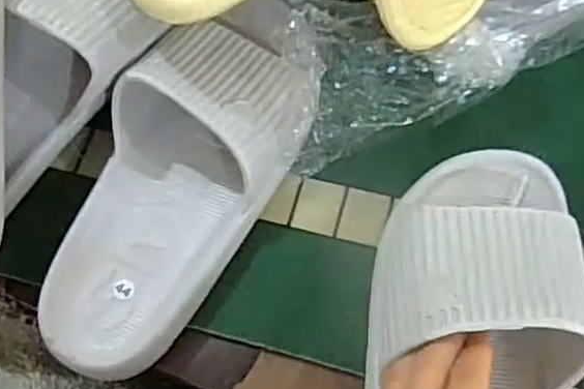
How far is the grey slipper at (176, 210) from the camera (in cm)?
41.8
